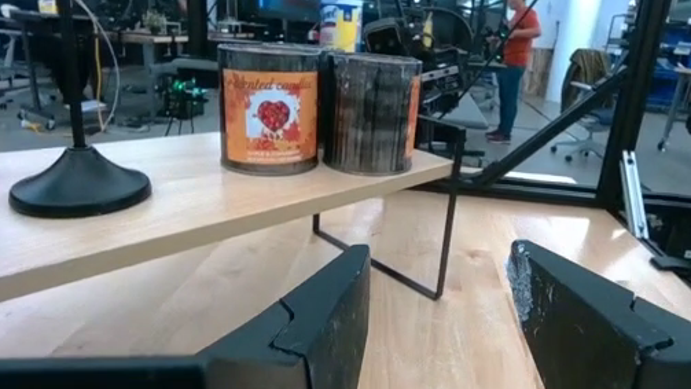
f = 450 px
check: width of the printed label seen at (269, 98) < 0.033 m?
No.
